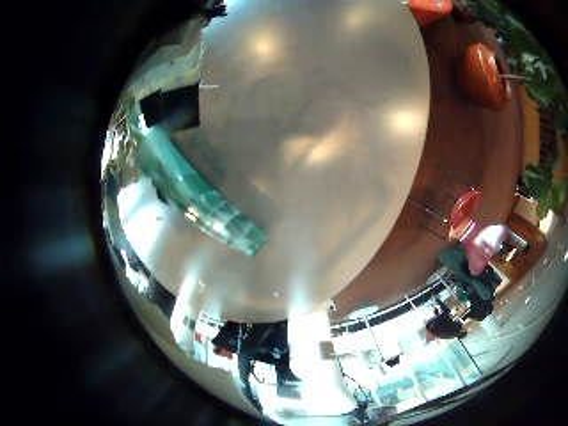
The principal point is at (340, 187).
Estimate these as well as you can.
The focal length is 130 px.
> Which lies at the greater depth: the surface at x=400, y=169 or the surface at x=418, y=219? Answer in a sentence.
The surface at x=418, y=219, it's more distant.
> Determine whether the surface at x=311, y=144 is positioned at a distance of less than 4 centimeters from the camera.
No.
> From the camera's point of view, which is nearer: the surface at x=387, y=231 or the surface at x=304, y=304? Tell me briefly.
The surface at x=387, y=231, by the look of it.
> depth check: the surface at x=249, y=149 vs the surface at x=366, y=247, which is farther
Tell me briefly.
The surface at x=366, y=247, I'd say.
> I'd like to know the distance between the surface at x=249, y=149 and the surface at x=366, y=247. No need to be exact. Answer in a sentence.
I get 14 centimeters.
